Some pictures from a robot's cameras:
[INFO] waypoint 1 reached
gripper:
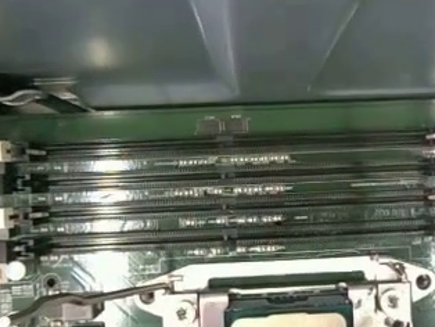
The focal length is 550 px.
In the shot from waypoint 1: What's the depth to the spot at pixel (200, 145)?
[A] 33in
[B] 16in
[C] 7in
C
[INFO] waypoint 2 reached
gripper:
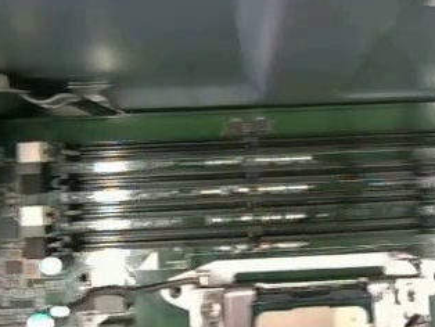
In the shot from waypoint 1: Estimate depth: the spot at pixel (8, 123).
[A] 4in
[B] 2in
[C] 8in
C
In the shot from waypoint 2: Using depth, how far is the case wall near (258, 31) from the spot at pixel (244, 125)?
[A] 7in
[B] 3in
B
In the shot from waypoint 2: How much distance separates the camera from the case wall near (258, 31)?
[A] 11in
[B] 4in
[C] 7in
B
